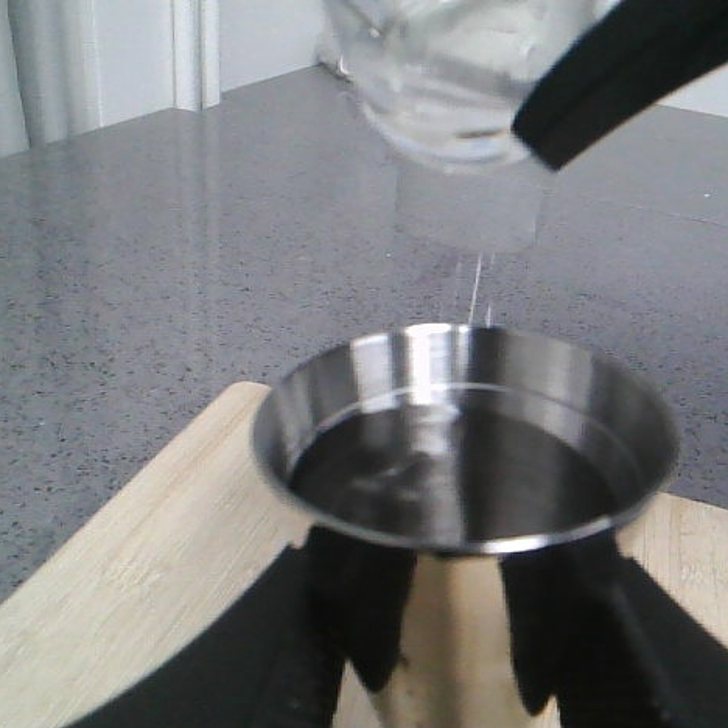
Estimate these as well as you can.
Check the wrist cam and decide if the hand goes up or down to aim at the jigger near (464,469).

Up

